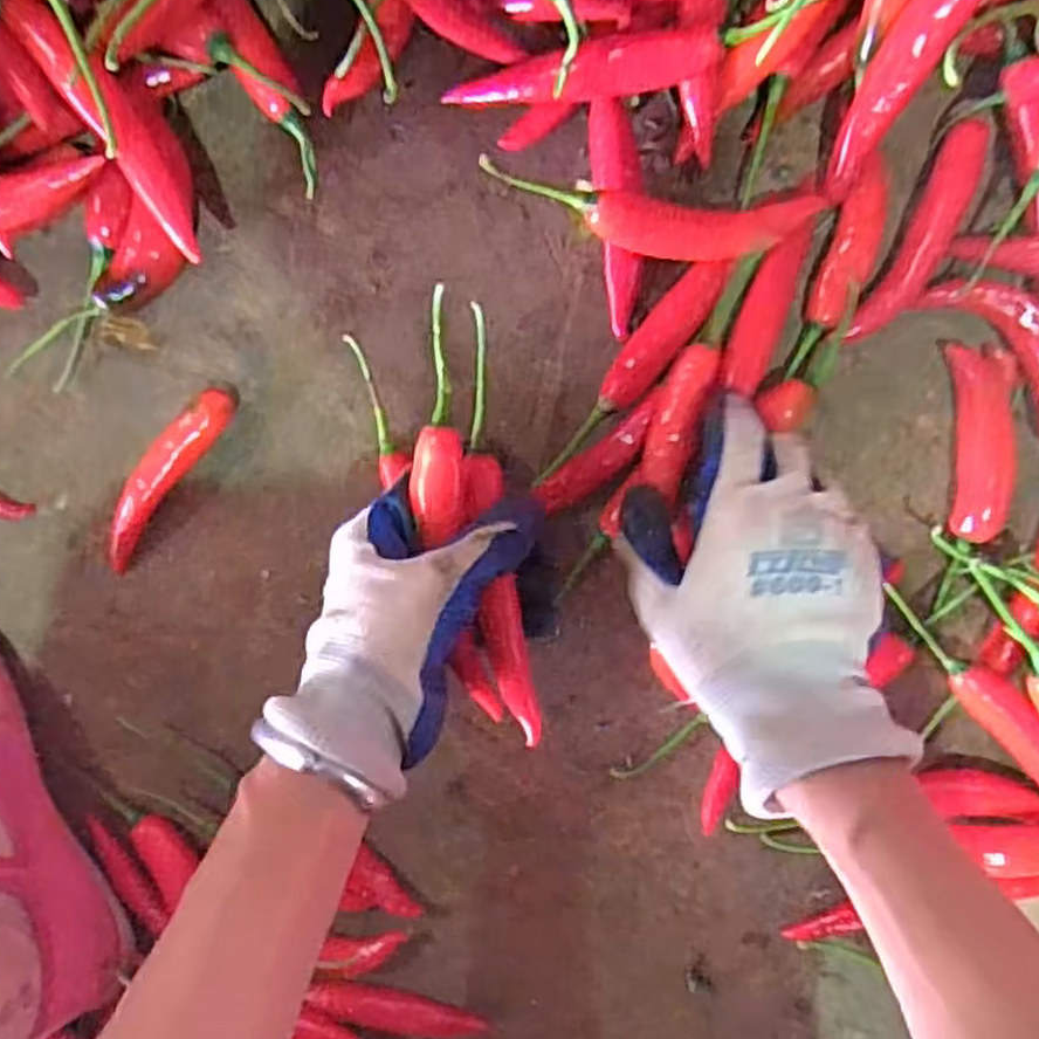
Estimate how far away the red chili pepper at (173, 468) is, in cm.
41.2
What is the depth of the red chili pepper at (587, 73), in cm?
37.5
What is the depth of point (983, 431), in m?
0.403
